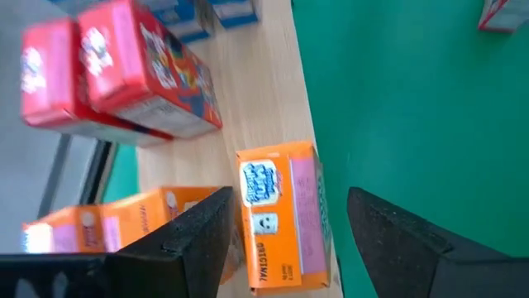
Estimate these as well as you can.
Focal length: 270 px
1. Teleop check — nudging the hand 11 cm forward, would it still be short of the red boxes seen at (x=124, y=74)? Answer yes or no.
no
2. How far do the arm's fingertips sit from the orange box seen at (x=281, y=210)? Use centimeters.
The distance separating the orange box seen at (x=281, y=210) from the fingertips is 2.6 cm.
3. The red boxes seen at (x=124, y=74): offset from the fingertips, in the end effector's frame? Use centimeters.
The fingertips will meet the red boxes seen at (x=124, y=74) after a gripper-frame move of 9.9 cm left, 4.4 cm up and 7.4 cm forward.
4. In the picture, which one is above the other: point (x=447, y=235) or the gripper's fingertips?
The gripper's fingertips appear above point (x=447, y=235) in the picture.
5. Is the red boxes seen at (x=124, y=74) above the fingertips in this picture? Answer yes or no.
Yes.
